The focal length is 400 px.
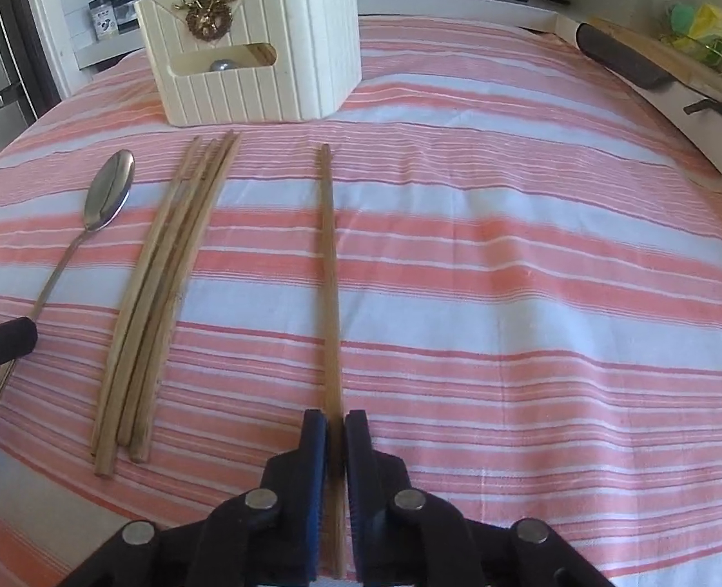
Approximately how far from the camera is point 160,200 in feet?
0.72

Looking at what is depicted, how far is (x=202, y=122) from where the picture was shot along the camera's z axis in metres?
0.29

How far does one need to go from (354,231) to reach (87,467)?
0.516 feet

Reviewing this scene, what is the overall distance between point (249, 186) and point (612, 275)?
20.6 cm

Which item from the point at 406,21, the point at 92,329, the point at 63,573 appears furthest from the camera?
the point at 406,21

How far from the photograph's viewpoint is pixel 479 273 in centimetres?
17.1

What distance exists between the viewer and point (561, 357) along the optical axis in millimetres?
138

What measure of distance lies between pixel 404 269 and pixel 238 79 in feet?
0.67

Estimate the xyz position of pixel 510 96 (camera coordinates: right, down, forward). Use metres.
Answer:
(0.139, -0.180, 0.312)

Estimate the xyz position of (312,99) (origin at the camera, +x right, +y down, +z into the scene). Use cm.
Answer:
(-3.3, -14.3, 26.5)

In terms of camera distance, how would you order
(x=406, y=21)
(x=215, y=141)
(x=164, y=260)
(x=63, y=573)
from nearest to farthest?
(x=63, y=573), (x=164, y=260), (x=215, y=141), (x=406, y=21)

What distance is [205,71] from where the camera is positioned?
0.839ft

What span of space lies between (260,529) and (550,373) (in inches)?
4.54

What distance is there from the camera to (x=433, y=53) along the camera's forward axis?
1.322 feet

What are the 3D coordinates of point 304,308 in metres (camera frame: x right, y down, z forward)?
(-0.023, 0.006, 0.160)

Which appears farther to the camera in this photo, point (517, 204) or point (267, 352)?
point (517, 204)

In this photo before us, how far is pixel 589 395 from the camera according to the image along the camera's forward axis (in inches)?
5.01

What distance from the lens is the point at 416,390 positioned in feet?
0.44

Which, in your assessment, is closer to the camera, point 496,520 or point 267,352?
point 496,520

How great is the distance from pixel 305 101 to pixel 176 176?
0.353 ft

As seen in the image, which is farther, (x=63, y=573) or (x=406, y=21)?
(x=406, y=21)

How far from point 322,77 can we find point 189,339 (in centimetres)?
21.1

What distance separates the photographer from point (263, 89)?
26.0 centimetres
